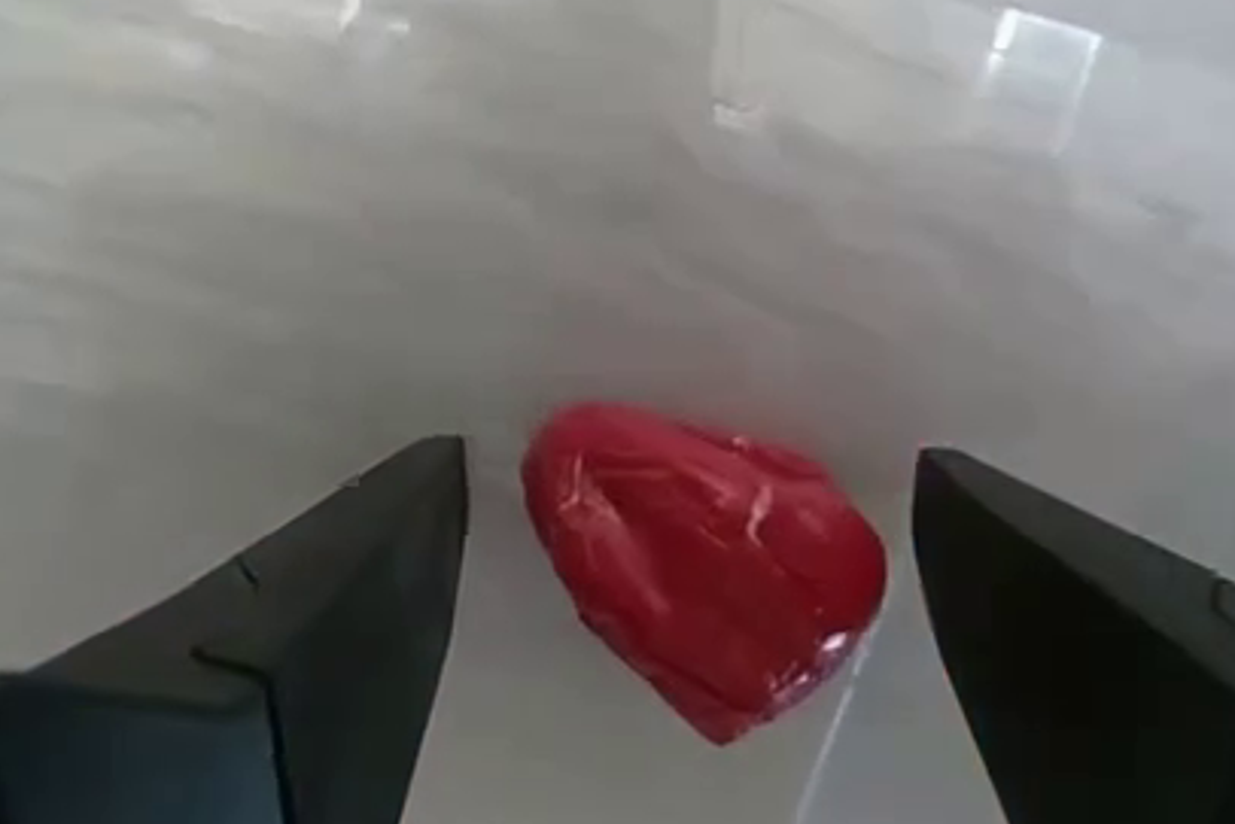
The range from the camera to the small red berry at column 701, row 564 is 97 millimeters.
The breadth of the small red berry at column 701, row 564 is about 37 millimeters.
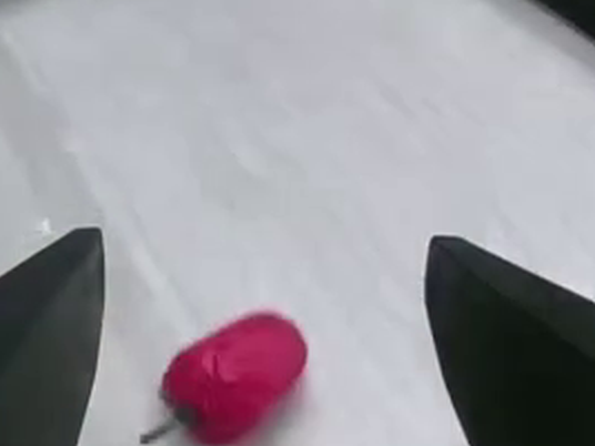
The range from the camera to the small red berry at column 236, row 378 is 175 millimeters.
